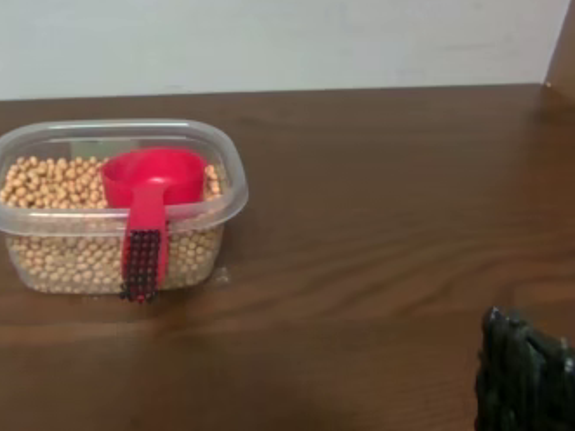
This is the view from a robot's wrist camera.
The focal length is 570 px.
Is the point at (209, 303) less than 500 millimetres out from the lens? Yes.
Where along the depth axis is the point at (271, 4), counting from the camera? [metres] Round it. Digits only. 0.58
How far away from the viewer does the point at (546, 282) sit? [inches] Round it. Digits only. 16
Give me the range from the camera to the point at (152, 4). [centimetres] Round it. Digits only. 54
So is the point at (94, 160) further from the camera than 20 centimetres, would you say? Yes.
